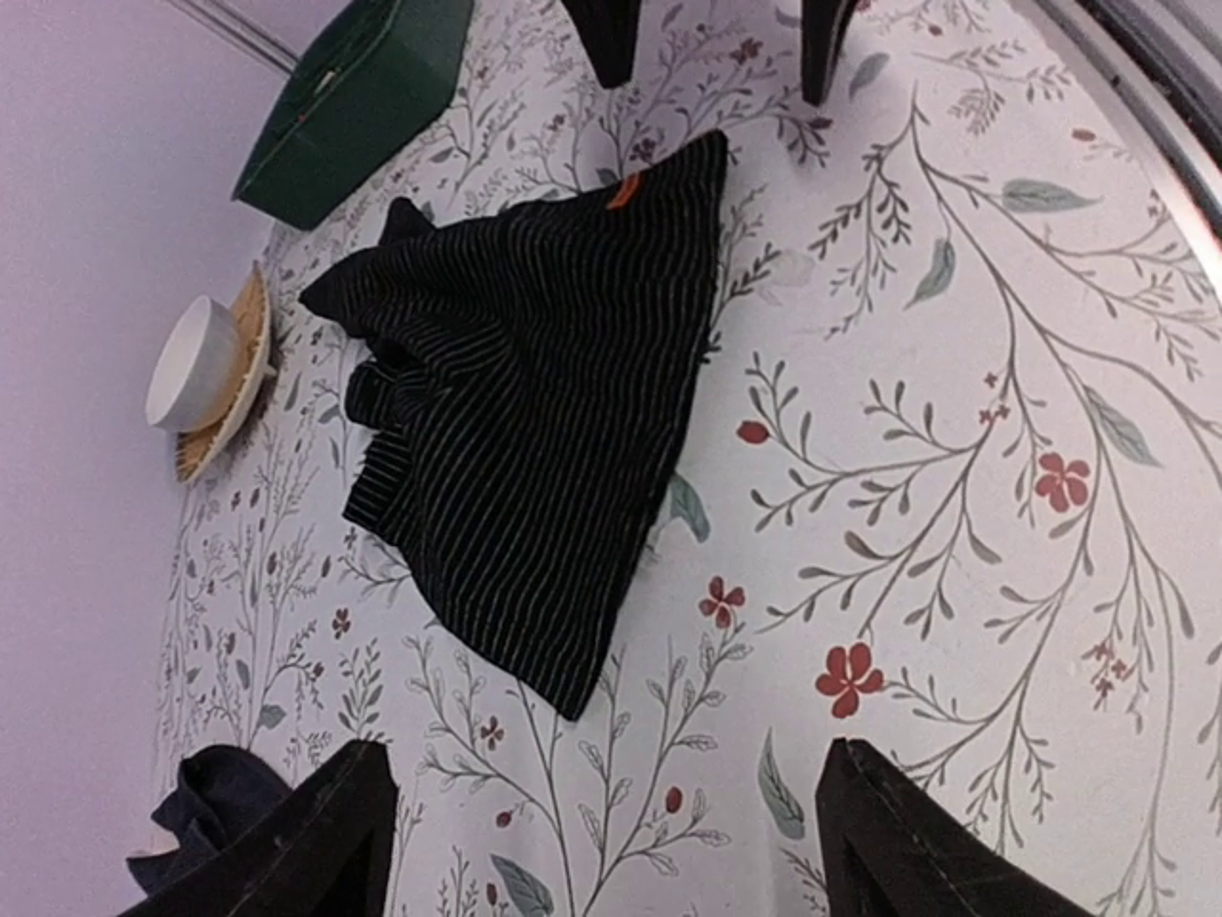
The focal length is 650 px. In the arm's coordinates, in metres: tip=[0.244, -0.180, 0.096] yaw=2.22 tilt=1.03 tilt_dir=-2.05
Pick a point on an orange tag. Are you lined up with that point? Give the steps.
Orange tag: pixel (631, 186)
Spot straight below the gripper: (800, 752)
Error right in the picture ≈ -0.042 m
Error up in the picture ≈ 0.224 m
Picture right, in the arm's axes = (cos(yaw), sin(yaw)) = (cos(2.22), sin(2.22)) = (-0.605, 0.797)
Picture up, in the arm's axes = (-sin(yaw), cos(yaw)) = (-0.797, -0.605)
Move = error right × picture right + error up × picture up = -0.042 × (-0.605, 0.797) + 0.224 × (-0.797, -0.605) = (-0.153, -0.169) m
Target = tip + move = (0.244, -0.180) + (-0.153, -0.169) = (0.091, -0.349) m
Length of the move = √((-0.153)² + (-0.169)²) = 0.228 m
Lined up (within 0.02 m)? 0.228 ≥ 0.02, so no
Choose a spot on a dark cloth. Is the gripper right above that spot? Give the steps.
Dark cloth: pixel (226, 791)
Spot straight below the gripper: (800, 752)
Error right in the picture ≈ -0.340 m
Error up in the picture ≈ -0.047 m
Picture right, in the arm's axes = (cos(yaw), sin(yaw)) = (cos(2.22), sin(2.22)) = (-0.605, 0.797)
Picture up, in the arm's axes = (-sin(yaw), cos(yaw)) = (-0.797, -0.605)
Move = error right × picture right + error up × picture up = -0.340 × (-0.605, 0.797) + (-0.047) × (-0.797, -0.605) = (0.243, -0.243) m
Target = tip + move = (0.244, -0.180) + (0.243, -0.243) = (0.487, -0.423) m
Length of the move = √(0.243² + (-0.243)²) = 0.344 m
Lined up (within 0.02 m)? 0.344 ≥ 0.02, so no
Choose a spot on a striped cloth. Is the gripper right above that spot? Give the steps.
Striped cloth: pixel (537, 335)
Spot straight below the gripper: (800, 752)
Error right in the picture ≈ -0.094 m
Error up in the picture ≈ 0.167 m
Picture right, in the arm's axes = (cos(yaw), sin(yaw)) = (cos(2.22), sin(2.22)) = (-0.605, 0.797)
Picture up, in the arm's axes = (-sin(yaw), cos(yaw)) = (-0.797, -0.605)
Move = error right × picture right + error up × picture up = -0.094 × (-0.605, 0.797) + 0.167 × (-0.797, -0.605) = (-0.076, -0.176) m
Target = tip + move = (0.244, -0.180) + (-0.076, -0.176) = (0.168, -0.356) m
Length of the move = √((-0.076)² + (-0.176)²) = 0.192 m
Lined up (within 0.02 m)? 0.192 ≥ 0.02, so no
